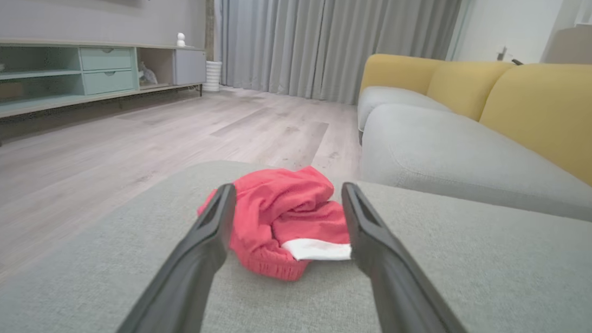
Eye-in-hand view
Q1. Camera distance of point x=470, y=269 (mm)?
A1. 269 mm.

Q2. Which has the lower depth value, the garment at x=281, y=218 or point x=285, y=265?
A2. Point x=285, y=265.

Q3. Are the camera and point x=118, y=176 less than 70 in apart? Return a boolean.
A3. True

